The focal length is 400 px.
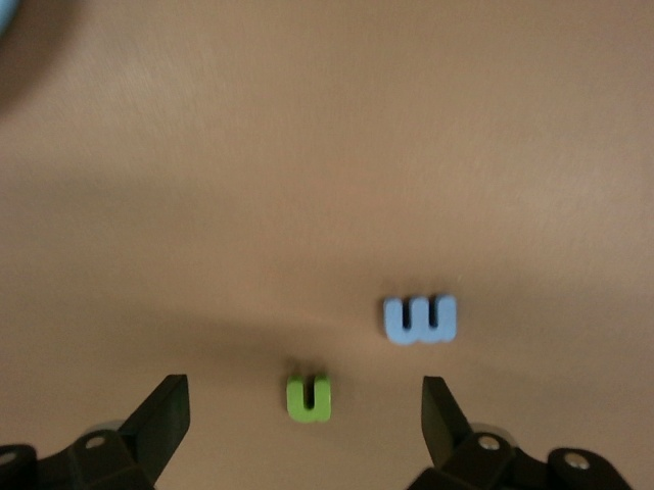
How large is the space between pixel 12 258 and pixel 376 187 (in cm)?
19.0

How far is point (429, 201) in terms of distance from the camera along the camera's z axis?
0.20m

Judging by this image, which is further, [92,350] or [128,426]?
[92,350]

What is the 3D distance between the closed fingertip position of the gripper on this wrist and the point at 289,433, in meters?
0.07

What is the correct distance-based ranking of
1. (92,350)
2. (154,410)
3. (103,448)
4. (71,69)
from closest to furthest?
(103,448), (154,410), (71,69), (92,350)

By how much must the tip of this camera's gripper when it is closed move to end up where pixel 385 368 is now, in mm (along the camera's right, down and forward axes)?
(41, 2, 51)

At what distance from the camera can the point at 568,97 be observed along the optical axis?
196mm

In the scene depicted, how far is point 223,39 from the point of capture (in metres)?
0.19

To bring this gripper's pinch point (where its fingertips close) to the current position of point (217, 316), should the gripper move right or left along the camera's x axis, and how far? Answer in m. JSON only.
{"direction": "left", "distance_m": 0.049}

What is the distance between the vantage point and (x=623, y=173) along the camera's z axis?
0.663 ft

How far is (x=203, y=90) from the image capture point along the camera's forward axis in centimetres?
19.1

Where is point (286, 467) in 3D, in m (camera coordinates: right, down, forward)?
(-0.025, 0.123, 0.222)

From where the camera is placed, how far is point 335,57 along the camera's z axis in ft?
0.62

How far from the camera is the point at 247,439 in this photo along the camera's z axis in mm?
219

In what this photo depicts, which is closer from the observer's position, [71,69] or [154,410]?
[154,410]

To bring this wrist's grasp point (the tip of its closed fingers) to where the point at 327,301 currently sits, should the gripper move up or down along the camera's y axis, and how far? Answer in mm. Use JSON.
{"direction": "up", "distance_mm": 35}

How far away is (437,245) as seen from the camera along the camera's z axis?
206mm

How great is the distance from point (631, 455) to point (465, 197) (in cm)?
18.1

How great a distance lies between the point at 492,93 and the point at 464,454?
0.17 metres

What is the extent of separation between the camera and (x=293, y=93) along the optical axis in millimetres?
193

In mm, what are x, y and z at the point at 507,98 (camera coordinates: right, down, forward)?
(88, -75, 195)

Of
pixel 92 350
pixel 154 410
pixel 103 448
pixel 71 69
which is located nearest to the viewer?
pixel 103 448

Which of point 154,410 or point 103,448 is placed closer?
point 103,448

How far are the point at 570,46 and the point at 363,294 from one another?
160mm

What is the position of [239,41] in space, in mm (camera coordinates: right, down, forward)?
(-43, -100, 189)

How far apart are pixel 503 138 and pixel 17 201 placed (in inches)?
9.69

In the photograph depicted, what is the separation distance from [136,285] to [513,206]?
0.20 m
